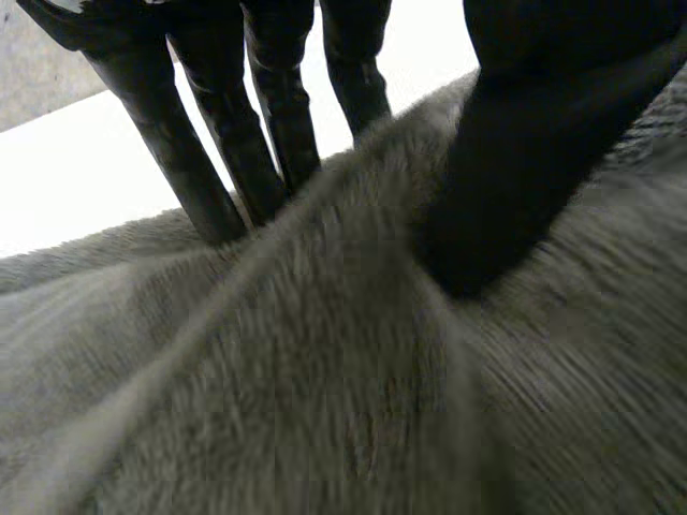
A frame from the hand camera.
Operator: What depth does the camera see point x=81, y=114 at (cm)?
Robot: 48.2cm
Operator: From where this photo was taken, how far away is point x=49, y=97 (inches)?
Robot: 20.0in
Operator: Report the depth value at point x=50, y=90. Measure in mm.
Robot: 506mm
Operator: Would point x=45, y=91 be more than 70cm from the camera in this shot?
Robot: no
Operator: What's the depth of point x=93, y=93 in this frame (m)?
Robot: 0.527m
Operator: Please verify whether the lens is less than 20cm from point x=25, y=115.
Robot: no
